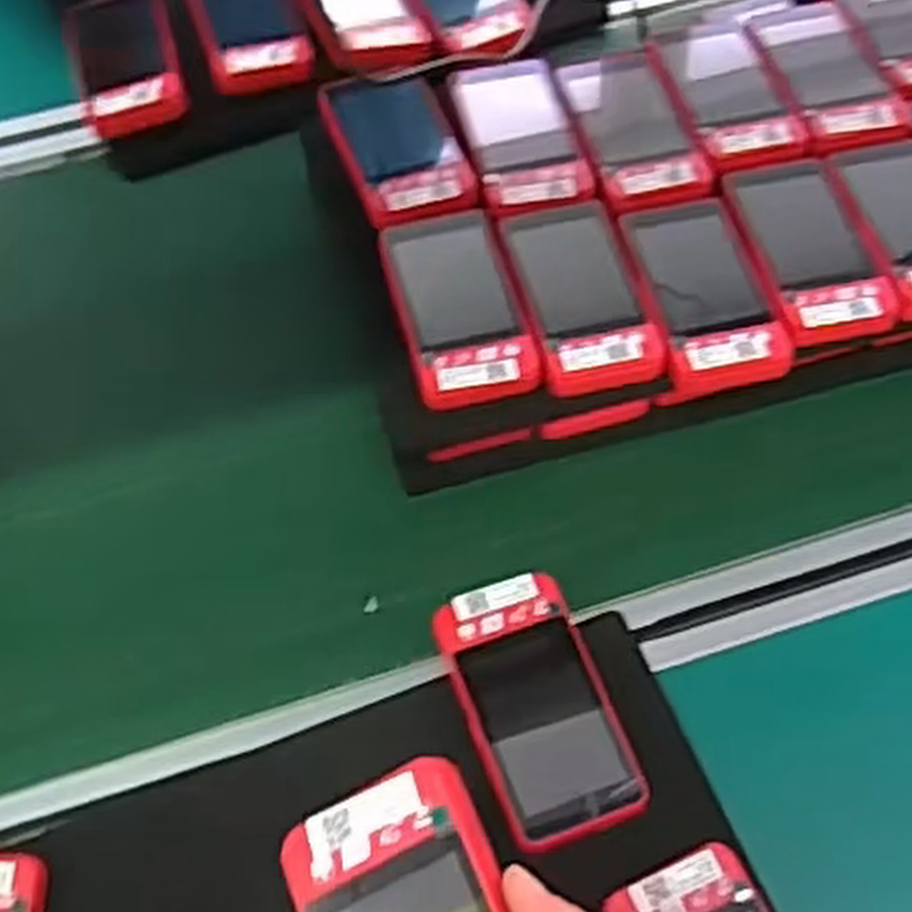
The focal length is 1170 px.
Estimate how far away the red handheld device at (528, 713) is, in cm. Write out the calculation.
Edges: (485, 586), (591, 835)
Real span ~ 12.6 cm
Apparent span = sqrt((591 - 485)**2 + (835 - 586)**2) = 271 px
Distance from the camera = focal length * real span / apparent span = 1170 * 12.6 / 271 = 54.4 cm
